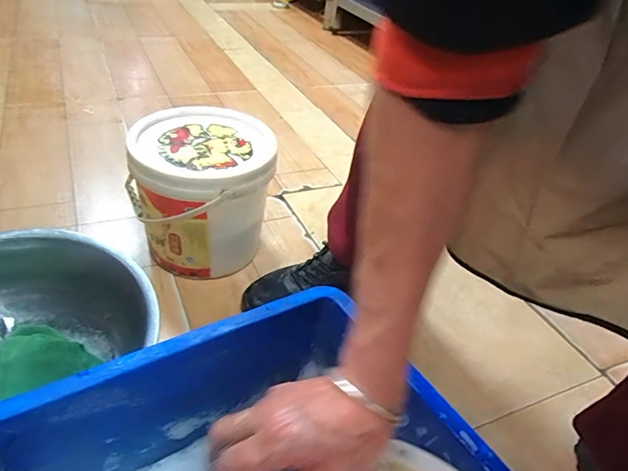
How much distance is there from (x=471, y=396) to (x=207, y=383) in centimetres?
43.1

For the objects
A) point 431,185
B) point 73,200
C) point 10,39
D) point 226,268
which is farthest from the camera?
point 10,39

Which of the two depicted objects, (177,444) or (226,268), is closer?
(177,444)

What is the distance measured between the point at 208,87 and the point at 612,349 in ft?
4.223

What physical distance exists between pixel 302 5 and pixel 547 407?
2.341 metres

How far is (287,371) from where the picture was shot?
51.2 centimetres

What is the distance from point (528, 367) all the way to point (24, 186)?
1.026 m

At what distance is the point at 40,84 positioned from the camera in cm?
135.8

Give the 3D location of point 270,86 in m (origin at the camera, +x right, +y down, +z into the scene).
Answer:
(-0.154, -0.520, 1.540)

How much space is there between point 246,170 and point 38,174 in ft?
1.917

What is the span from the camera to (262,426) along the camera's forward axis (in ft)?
0.984

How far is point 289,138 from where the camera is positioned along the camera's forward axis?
1280 millimetres

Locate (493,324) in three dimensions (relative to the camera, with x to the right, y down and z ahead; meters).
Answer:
(0.310, 0.154, 0.805)

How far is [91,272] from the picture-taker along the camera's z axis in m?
0.680

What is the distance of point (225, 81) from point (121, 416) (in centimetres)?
132.9

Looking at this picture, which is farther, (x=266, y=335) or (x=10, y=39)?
(x=10, y=39)

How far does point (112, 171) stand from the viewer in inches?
39.79

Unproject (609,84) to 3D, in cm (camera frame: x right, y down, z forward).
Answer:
(23.3, -12.0, 37.5)

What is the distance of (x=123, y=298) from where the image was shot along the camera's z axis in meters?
0.681

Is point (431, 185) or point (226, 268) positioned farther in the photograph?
point (226, 268)

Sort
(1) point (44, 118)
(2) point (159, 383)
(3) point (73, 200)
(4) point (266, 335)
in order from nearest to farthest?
(2) point (159, 383) → (4) point (266, 335) → (3) point (73, 200) → (1) point (44, 118)

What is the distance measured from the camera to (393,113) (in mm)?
283

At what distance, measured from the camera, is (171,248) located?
72.8cm
